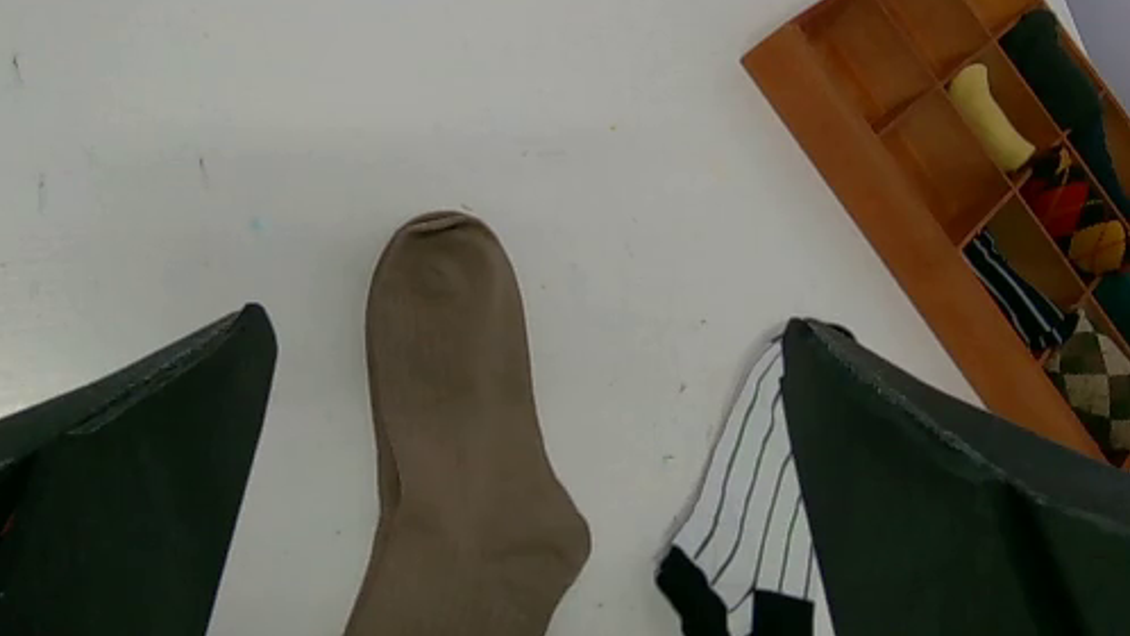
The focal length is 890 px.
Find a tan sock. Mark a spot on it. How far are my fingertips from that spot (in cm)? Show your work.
Where the fingertips would meet: pixel (524, 334), depth ≈ 14.9 cm
Tan sock: pixel (479, 553), depth ≈ 39.4 cm
Forward = object depth - fingertip depth = 39.4 - 14.9 = 24.5 cm
Right of the fingertips ≈ -2.9 cm
Down from the fingertips ≈ 12.6 cm
Total distance = sqrt(forward^2 + right^2 + down^2) = sqrt(24.5^2 + (-2.9)^2 + 12.6^2) = 27.7 cm
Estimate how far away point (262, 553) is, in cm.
36.0
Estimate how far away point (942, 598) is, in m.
0.09
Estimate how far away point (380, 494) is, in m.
0.39
